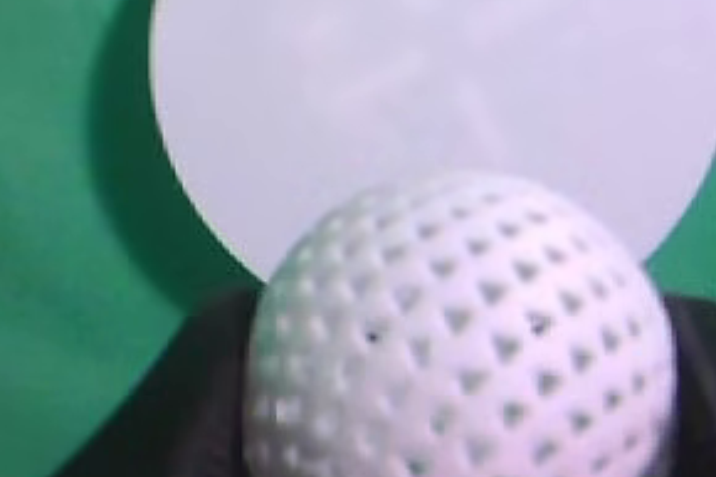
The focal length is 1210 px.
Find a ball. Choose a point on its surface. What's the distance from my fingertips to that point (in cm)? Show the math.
Where the fingertips would meet: at (467, 398), depth: about 12.0 cm
Ball: at (457, 421), depth: about 9.0 cm
Ahead = object depth - fingertip depth = 9.0 - 12.0 = -3.0 cm
Right of the fingertips: about -0.1 cm
Down from the fingertips: about -0.6 cm
Total distance = sqrt(ahead^2 + right^2 + down^2) = sqrt((-3.0)^2 + (-0.1)^2 + (-0.6)^2) = 3.1 cm
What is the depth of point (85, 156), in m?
0.263
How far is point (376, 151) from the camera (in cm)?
24.8
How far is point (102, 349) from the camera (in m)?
0.257
